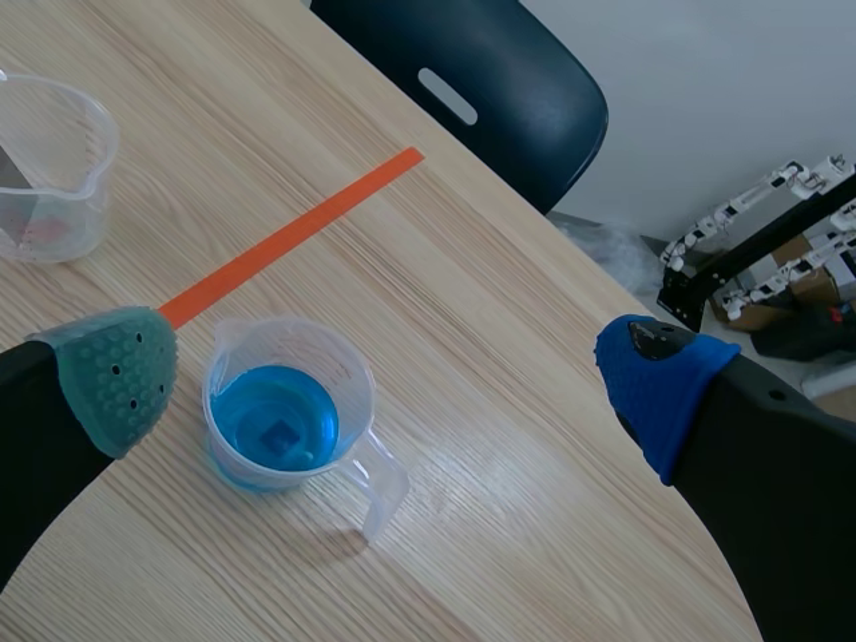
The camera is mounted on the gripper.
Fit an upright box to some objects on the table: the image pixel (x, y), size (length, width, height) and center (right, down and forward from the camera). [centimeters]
- clear plastic measuring cup: [314, 349]; [14.6, 9.1, 8.6]; [-6.8, 6.8, 32.6] cm

